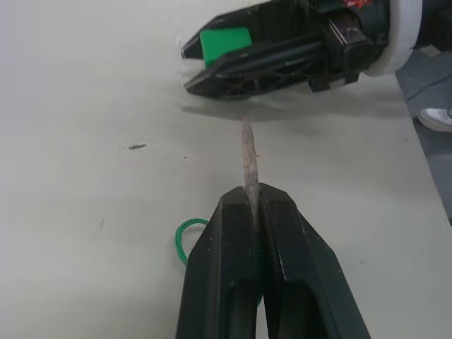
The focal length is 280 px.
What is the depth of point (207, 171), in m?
0.14
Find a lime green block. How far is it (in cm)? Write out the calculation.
Location: (219, 42)
Edge pixels: (202, 49), (251, 39)
Apparent size = sqrt((251 - 202)^2 + (49 - 39)^2) = 50 px
True size: about 2.9 cm
Depth = focal length * true size / apparent size = 280 * 2.9 / 50 = 16.2 cm
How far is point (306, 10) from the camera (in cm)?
14.7
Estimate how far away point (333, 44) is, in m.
0.13
